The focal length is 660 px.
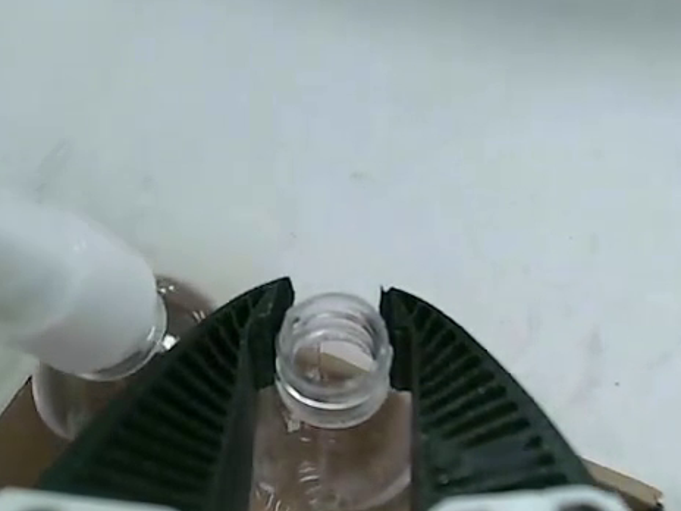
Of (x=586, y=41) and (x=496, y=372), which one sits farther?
(x=586, y=41)

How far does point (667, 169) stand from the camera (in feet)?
0.932

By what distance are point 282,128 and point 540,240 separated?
0.124 m

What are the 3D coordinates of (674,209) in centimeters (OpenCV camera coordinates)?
(13.9, -1.9, 27.2)

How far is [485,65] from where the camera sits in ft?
1.053

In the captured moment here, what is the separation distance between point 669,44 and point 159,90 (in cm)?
25.4

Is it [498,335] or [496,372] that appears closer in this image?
[496,372]

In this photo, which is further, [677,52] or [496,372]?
[677,52]

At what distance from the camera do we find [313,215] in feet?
0.892

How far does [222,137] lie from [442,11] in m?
0.139

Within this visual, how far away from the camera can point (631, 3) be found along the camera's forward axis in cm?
34.6

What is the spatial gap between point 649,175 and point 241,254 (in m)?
0.177

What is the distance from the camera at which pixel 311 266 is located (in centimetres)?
25.8

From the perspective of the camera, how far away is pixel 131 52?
32.8 cm

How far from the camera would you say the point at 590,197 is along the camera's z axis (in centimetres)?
27.6

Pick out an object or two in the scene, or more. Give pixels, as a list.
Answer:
- clear bottle (333, 366)

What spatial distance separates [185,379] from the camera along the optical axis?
0.349 ft

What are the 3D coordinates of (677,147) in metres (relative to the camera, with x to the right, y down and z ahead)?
(0.150, -0.048, 0.291)
